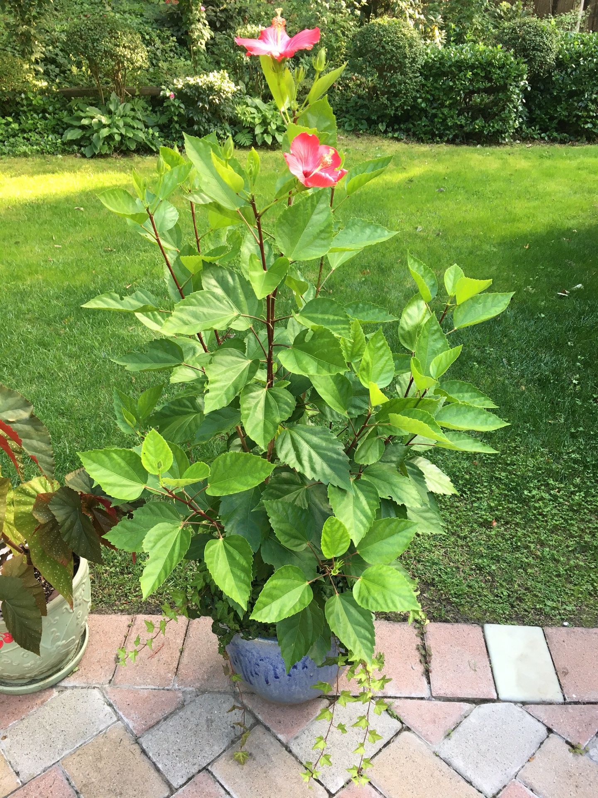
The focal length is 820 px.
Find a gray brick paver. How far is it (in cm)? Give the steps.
Pixel: (193, 736)
Endpoints: (155, 763), (232, 705)
Size in the image = √((232 - 155)² + (763 - 705)²) = 96 px
Real size ≈ 22.0 cm
Distance = focal length × real size / size in the image = 820 × 22.0 / 96 = 187.9 cm
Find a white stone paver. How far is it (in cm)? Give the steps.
Pixel: (343, 742)
Endpoints: (302, 761), (392, 717)
Size in the image = √((392 - 302)² + (761 - 717)²) = 100 px
Real size ≈ 22.8 cm
Distance = focal length × real size / size in the image = 820 × 22.8 / 100 = 187.0 cm
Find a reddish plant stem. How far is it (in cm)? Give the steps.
Pixel: (268, 302)
Endpoints: (252, 197), (271, 385)
Size in the image = √((271 - 252)² + (385 - 197)²) = 189 px
Real size ≈ 32.7 cm
Distance = focal length × real size / size in the image = 820 × 32.7 / 189 = 141.9 cm
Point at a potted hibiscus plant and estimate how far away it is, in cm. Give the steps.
Pixel: (287, 404)
Endpoints: (276, 18), (309, 772)
Size in the image = √((309 - 276)² + (772 - 18)²) = 755 px
Real size ≈ 135.9 cm
Distance = focal length × real size / size in the image = 820 × 135.9 / 755 = 147.6 cm
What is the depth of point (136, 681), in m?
2.001
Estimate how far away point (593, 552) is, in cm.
236.0
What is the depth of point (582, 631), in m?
2.116
